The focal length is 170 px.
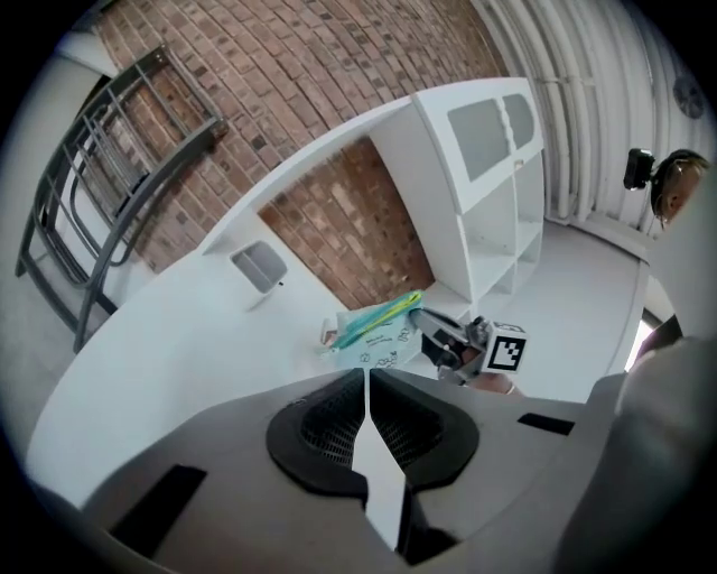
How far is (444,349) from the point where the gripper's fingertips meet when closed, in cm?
19.2

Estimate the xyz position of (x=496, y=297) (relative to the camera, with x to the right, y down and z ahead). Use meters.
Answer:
(0.774, 0.074, 0.827)

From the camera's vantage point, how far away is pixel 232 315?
0.784 feet

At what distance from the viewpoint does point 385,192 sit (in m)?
0.612

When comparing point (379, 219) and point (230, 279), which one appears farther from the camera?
point (379, 219)

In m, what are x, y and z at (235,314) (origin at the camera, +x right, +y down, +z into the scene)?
(-0.216, 0.051, 0.248)

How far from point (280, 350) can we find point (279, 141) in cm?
59.8

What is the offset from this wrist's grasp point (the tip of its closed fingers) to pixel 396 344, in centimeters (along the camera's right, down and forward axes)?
(4.8, 4.7, 16.2)

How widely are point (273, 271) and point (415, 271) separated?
0.693 meters

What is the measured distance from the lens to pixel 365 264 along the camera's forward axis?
2.407 feet

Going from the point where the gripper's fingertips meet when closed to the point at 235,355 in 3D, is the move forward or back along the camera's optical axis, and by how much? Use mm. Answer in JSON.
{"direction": "forward", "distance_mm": 85}

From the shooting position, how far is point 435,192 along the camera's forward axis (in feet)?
1.343

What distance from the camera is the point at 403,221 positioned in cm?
70.0

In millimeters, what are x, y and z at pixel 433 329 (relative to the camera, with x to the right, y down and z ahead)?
(111, 70, 252)

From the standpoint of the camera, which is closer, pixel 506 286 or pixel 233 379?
pixel 233 379

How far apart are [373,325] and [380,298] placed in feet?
1.974

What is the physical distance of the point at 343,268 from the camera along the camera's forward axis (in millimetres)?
707

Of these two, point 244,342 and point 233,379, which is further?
point 244,342

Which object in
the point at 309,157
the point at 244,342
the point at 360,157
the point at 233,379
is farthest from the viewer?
the point at 360,157

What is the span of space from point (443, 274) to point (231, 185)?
87.9 cm

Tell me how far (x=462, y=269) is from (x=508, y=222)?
1.065 feet

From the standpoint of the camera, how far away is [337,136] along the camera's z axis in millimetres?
236

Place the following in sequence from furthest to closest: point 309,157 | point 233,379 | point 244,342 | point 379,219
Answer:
point 379,219 > point 309,157 > point 244,342 > point 233,379

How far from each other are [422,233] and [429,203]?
17.7 centimetres

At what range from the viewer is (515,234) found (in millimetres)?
555

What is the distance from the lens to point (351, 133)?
285 millimetres

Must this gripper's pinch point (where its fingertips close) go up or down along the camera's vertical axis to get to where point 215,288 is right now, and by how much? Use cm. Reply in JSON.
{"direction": "up", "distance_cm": 4.7}
